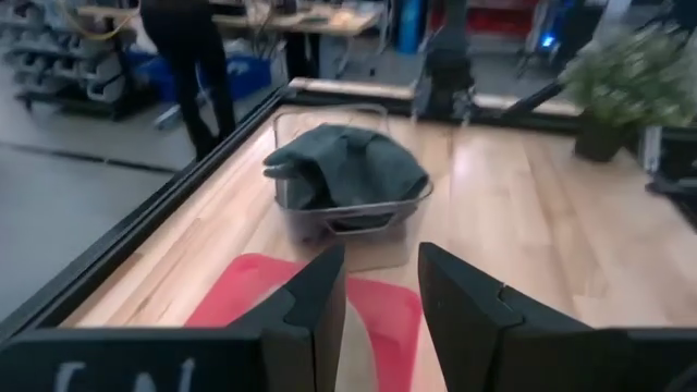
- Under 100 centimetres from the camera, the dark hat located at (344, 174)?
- Yes.
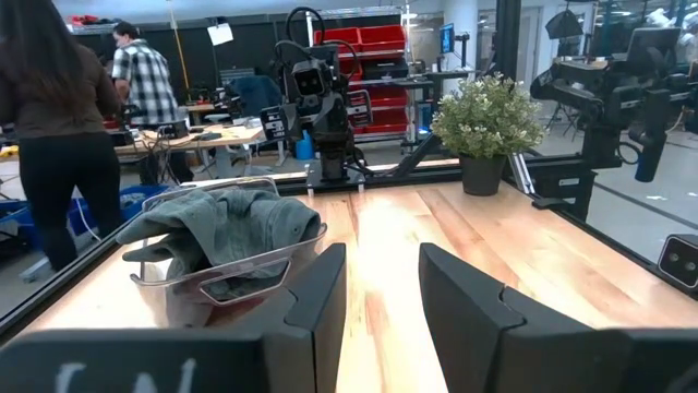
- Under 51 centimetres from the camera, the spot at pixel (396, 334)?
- Yes.
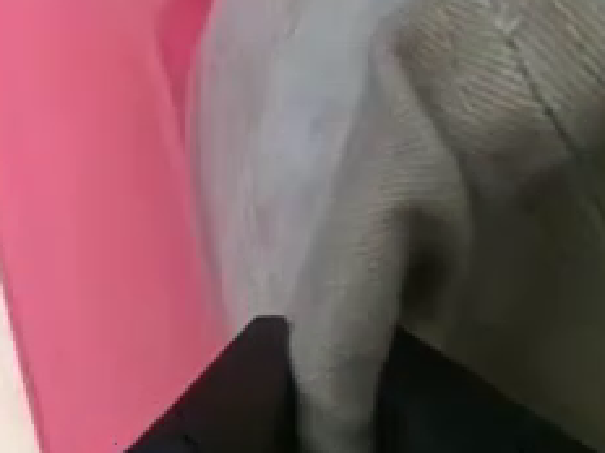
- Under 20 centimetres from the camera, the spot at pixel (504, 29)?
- Yes.
